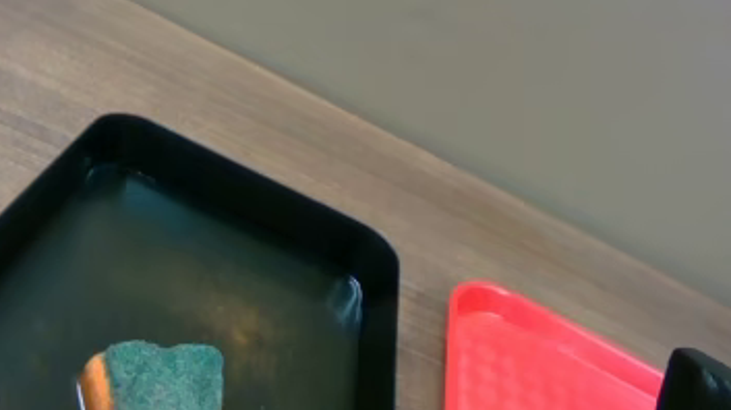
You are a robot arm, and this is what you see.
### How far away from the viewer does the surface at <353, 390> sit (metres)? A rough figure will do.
Looks like 0.34 metres.

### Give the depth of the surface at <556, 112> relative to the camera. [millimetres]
Approximately 619 millimetres.

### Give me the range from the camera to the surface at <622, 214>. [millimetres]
The surface at <622, 214> sits about 672 millimetres away.

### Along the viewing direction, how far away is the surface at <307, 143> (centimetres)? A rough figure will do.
Estimated at 53 centimetres.

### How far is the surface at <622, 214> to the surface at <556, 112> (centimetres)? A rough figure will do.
Straight line: 13 centimetres.

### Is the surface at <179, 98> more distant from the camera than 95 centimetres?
No.

